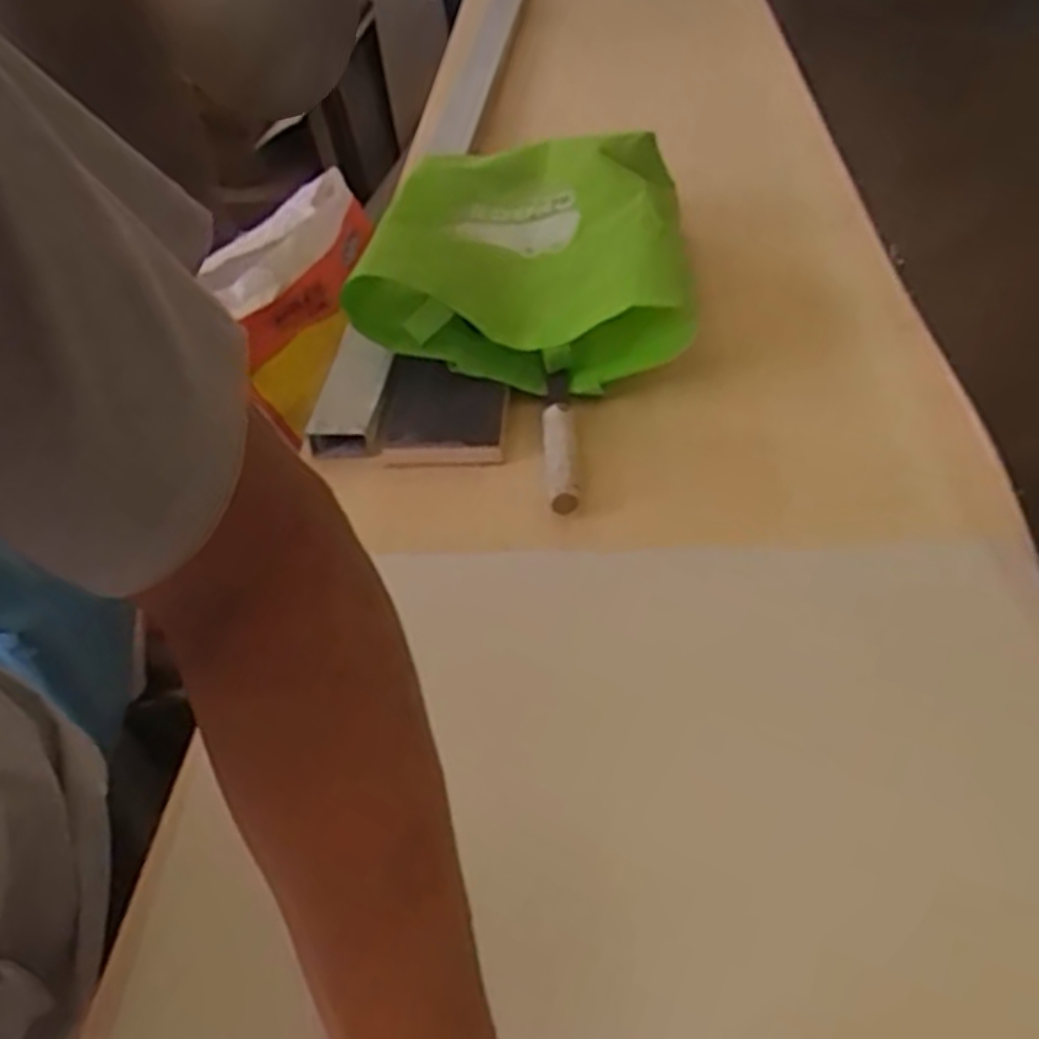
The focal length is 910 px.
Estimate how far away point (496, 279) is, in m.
0.83
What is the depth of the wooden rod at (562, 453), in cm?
70.4
